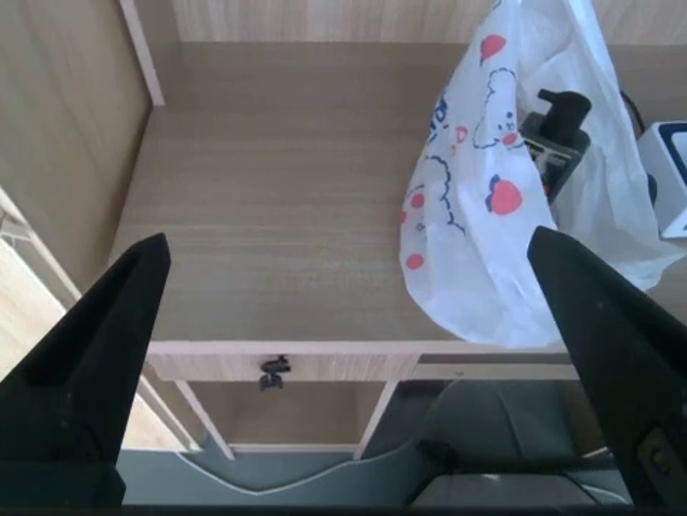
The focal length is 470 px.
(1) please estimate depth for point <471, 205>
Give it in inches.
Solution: about 15.4 in
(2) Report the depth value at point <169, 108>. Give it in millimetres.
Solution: about 603 mm
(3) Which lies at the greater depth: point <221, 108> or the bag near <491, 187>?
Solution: point <221, 108>
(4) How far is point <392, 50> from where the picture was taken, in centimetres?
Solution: about 70.8 cm
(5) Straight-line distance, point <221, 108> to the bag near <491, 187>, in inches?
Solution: about 15.1 in
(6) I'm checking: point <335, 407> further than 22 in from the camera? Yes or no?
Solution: yes
